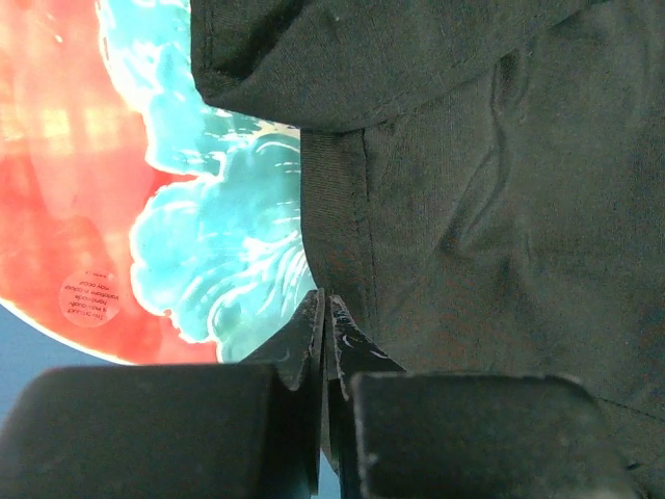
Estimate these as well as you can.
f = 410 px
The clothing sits 5.0 in from the camera.
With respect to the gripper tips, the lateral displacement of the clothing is 1.9 in to the right.
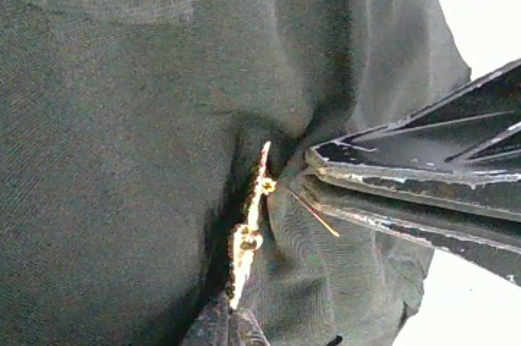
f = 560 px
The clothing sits 3.3 in from the camera.
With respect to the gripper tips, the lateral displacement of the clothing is 1.2 in to the left.
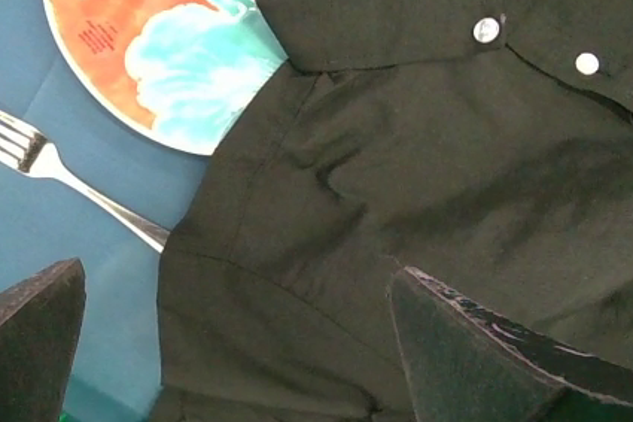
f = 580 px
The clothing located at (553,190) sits 11.1 in from the camera.
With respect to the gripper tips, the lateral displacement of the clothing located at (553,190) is 6.0 in to the right.
